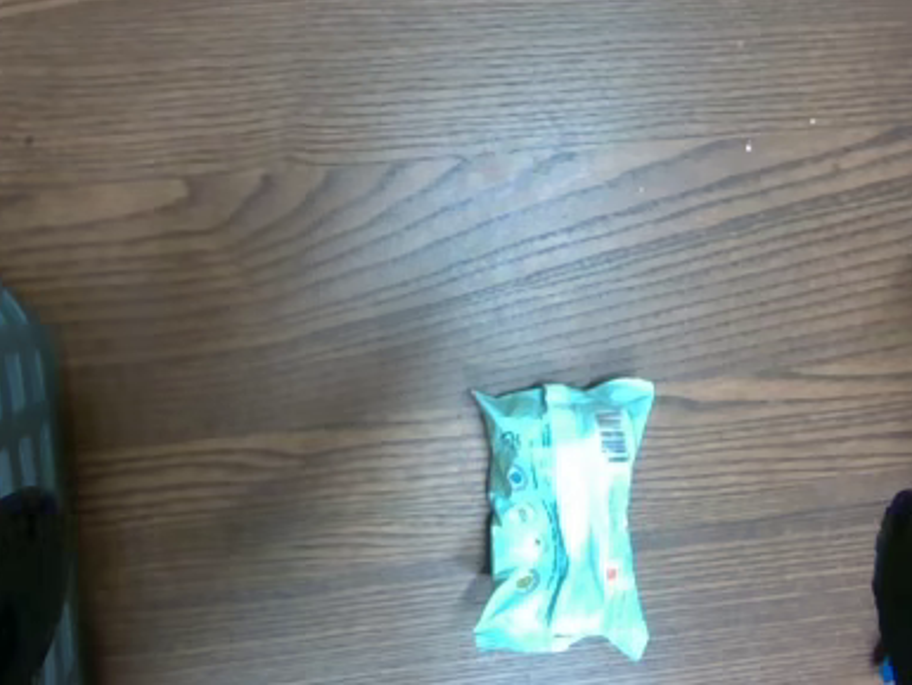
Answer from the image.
In the direction the gripper is pointing, how far off is the teal packet seen at <564, 432>? (in centimetres) A rough figure will do.
=> 21 cm
With respect to the gripper, is the teal packet seen at <564, 432> located on the left or on the right?
=> right
